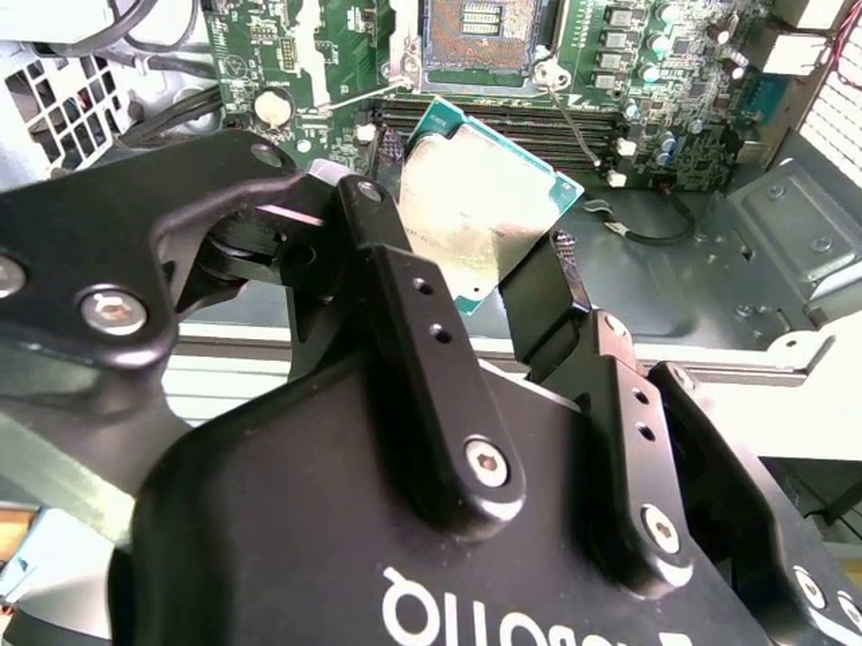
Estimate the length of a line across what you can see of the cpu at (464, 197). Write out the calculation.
True size ≈ 4.5 cm
Opposite edges: (408, 145), (525, 253)
Size in pixels = √((525 - 408)² + (253 - 145)²) = 159 px
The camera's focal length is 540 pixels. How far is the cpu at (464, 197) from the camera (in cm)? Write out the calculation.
Depth = focal length × true size / size in pixels = 540 × 4.5 / 159 = 15.3 cm
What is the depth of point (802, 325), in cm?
21.6
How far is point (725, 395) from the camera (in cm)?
23.5
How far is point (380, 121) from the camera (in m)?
0.304
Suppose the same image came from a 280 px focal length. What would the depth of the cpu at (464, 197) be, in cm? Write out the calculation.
Depth = focal length × true size / size in pixels = 280 × 4.5 / 159 = 7.9 cm
